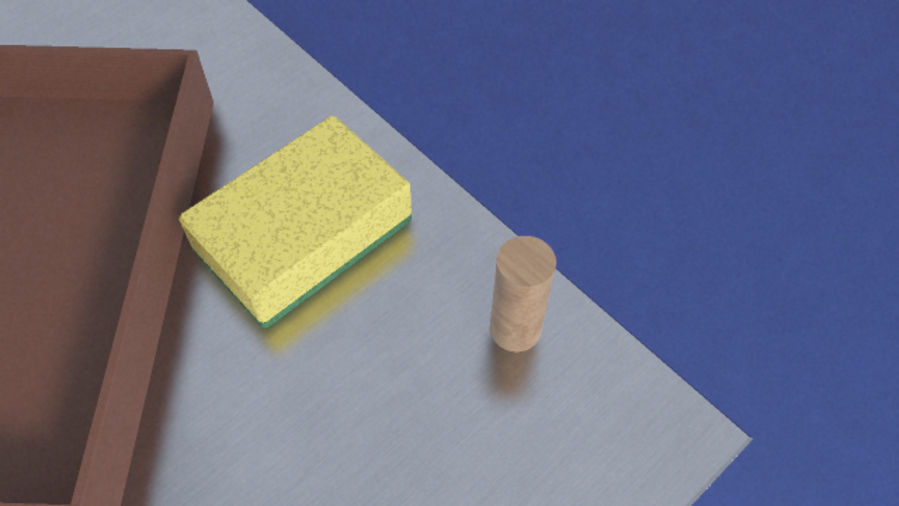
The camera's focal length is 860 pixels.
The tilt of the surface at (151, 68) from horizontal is 90°.
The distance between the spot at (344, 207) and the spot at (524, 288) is 13 centimetres.
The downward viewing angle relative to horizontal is 58°.
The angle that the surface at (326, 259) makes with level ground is 90°.
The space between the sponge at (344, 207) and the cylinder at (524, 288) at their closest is 8 centimetres.
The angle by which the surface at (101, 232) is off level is 0°.
